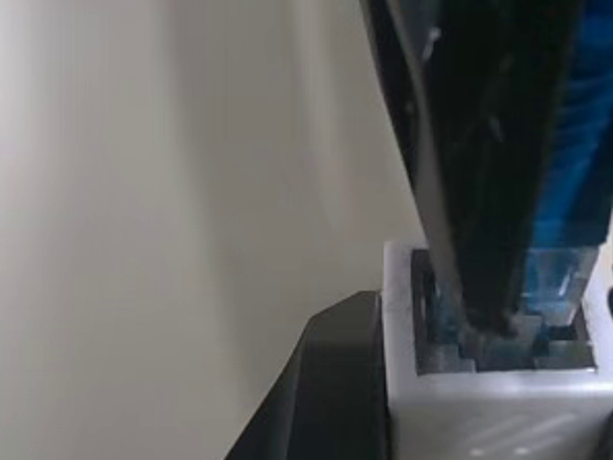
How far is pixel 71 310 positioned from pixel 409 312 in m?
0.051

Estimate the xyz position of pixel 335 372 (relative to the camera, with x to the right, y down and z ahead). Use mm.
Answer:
(3, 13, 72)

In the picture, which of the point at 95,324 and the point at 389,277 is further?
the point at 95,324

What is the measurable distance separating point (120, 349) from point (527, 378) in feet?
0.181

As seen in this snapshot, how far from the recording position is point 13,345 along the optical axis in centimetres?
10.5

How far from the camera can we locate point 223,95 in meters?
0.120

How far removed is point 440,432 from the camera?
0.073 meters

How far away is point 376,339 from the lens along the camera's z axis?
0.250 ft

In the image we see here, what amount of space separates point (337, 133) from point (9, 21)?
5.2cm

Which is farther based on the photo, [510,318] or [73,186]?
[73,186]

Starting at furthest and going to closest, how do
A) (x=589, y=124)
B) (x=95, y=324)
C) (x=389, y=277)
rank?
(x=95, y=324)
(x=389, y=277)
(x=589, y=124)

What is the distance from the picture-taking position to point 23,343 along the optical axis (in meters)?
0.105

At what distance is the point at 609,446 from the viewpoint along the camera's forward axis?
0.070m

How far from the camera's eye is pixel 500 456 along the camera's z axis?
0.076 meters

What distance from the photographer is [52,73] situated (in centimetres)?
12.3

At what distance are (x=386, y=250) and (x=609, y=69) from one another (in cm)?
3.2

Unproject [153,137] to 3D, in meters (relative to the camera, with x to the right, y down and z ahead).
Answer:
(-0.021, -0.013, 0.118)

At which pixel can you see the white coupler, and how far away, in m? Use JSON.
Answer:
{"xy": [498, 419], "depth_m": 0.071}
